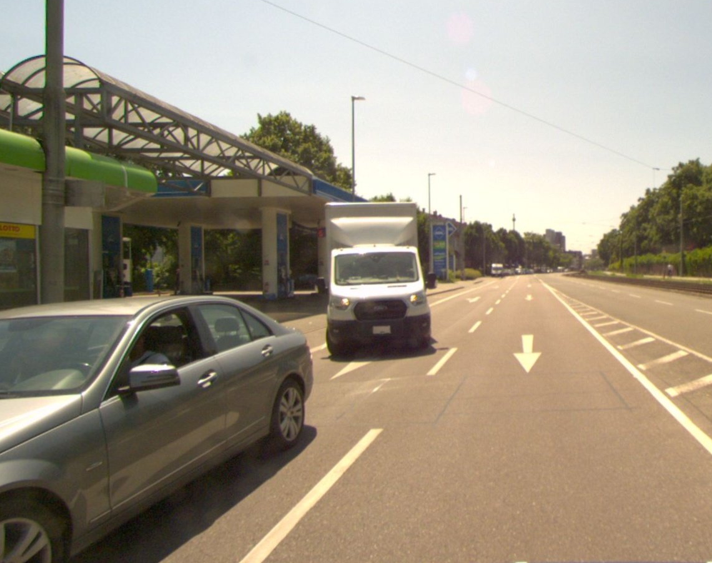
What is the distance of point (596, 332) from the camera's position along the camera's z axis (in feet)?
43.1

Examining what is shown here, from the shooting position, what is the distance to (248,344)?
209 inches

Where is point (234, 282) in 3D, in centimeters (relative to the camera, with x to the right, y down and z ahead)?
(-923, 11, 5422)

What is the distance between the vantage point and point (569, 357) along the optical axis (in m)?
9.86

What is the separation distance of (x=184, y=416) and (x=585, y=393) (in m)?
4.86

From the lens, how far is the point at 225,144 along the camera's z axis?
63.0ft

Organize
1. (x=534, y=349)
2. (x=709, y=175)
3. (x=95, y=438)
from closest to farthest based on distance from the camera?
(x=95, y=438) < (x=534, y=349) < (x=709, y=175)

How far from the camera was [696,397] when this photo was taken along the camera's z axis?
620 centimetres

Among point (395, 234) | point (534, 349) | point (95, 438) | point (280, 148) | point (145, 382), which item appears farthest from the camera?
point (280, 148)

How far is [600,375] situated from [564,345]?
3437mm

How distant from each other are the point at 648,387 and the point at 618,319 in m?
9.79

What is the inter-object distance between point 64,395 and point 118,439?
1323 mm

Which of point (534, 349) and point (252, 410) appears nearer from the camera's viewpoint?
point (252, 410)

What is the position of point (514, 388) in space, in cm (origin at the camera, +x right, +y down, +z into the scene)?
(226, 150, 765)

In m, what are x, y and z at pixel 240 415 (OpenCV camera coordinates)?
(-0.77, 1.01, 4.75)

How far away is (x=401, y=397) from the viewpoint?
7818mm

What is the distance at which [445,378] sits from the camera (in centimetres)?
886

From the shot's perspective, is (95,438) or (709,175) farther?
(709,175)

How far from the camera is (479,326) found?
1656 centimetres

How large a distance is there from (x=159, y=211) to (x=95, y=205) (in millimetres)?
21757

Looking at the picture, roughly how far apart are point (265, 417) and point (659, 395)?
465 centimetres

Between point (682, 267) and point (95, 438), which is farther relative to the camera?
point (682, 267)

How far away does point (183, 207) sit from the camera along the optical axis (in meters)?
30.5
